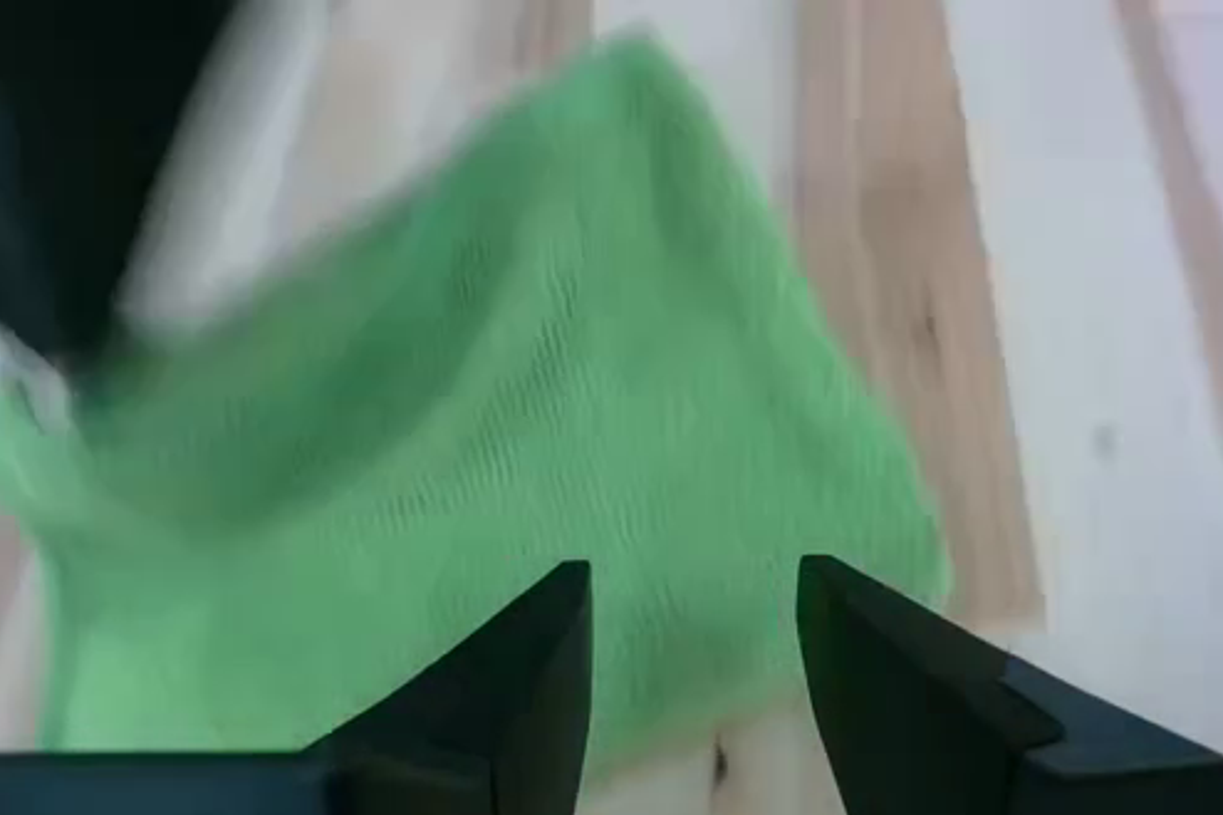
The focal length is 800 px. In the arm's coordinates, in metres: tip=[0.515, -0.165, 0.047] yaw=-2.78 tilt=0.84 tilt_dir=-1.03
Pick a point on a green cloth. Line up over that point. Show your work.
Green cloth: pixel (488, 471)
Where the gripper would land: (719, 664)
Gap right in the picture ~ -0.046 m
Gap up in the picture ~ 0.042 m
Picture right, in the arm's axes = (cos(yaw), sin(yaw)) = (cos(-2.78), sin(-2.78)) = (-0.935, -0.354)
Picture up, in the arm's axes = (-sin(yaw), cos(yaw)) = (0.354, -0.935)
Move = gap right * picture right + gap up * picture up = -0.046 * (-0.935, -0.354) + 0.042 * (0.354, -0.935) = (0.058, -0.023) m
Goal = tip + move = (0.515, -0.165) + (0.058, -0.023) = (0.573, -0.188) m
Distance to move = sqrt(0.058**2 + (-0.023)**2) = 0.062 m
Lined up before the move (within 0.02 m)? 0.062 >= 0.02, so no
